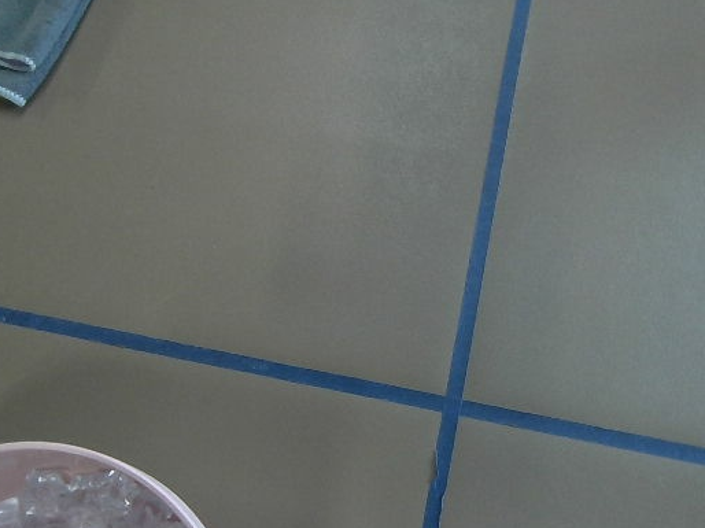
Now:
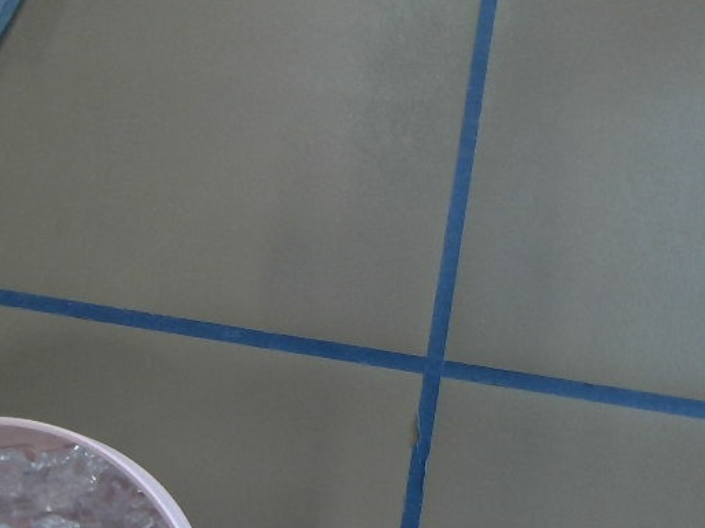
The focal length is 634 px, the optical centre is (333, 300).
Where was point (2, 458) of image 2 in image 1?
[39, 480]
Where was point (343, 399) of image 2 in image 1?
[364, 434]
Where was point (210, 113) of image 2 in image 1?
[246, 154]
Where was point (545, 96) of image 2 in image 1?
[564, 151]
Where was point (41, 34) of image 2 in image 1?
[88, 74]
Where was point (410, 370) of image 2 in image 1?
[430, 409]
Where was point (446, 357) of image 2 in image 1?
[465, 397]
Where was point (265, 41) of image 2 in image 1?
[300, 89]
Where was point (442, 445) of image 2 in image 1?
[458, 481]
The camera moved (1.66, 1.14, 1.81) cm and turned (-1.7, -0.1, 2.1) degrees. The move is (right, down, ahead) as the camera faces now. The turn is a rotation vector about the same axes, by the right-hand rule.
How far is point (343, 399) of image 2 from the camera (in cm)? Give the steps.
Same point in image 1: (364, 434)
Lens distortion: small
Corrected for the turn = (364, 434) rotated by (1.7, 0.1, -2.1) degrees = (369, 413)
Shift in x = 369 - 343 = 26 px
Pixels from centre = 369 - 333 = 36 px
Depth = (focal length × move right - pixels from centre × move ahead) / shift = (634 × 1.66 - 36 × 1.81) / 26 = (1052.44 - 65.16) / 26 = 987.28 / 26 = 38.0 cm
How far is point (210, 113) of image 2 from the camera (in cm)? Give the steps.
Same point in image 1: (246, 154)
Lens distortion: small
Corrected for the turn = (246, 154) rotated by (1.7, 0.1, -2.1) degrees = (241, 137)
Shift in x = 241 - 210 = 31 px
Pixels from centre = 241 - 333 = -92 px
Depth = (focal length × move right - pixels from centre × move ahead) / shift = (634 × 1.66 - (-92) × 1.81) / 31 = (1052.44 - (-166.52)) / 31 = 1218.96 / 31 = 39.3 cm
